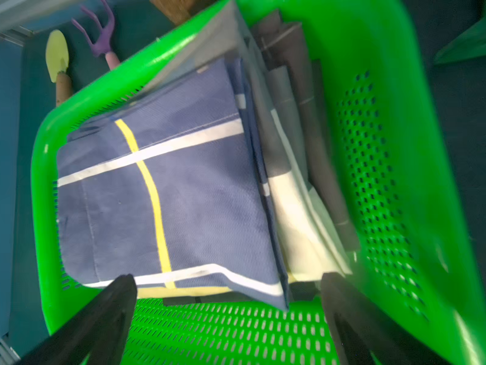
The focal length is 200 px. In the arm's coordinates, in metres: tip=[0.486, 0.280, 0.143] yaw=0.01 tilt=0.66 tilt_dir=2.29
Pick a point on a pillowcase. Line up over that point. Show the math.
Pillowcase: pixel (169, 196)
Going straight down, the gripper lands at: (254, 261)
Error right in the image ≈ -0.073 m
Error up in the image ≈ 0.037 m
Image right, in the arm's axes = (cos(yaw), sin(yaw)) = (cos(0.01), sin(0.01)) = (1.000, 0.010)
Image up, in the arm's axes = (-sin(yaw), cos(yaw)) = (-0.010, 1.000)
Move = error right * image right + error up * image up = -0.073 * (1.000, 0.010) + 0.037 * (-0.010, 1.000) = (-0.073, 0.036) m
New position = tip + move = (0.486, 0.280) + (-0.073, 0.036) = (0.413, 0.316) m
Distance to move = sqrt((-0.073)^2 + 0.036^2) = 0.081 m
Lined up already (within 0.02 m)? 0.081 >= 0.02, so no
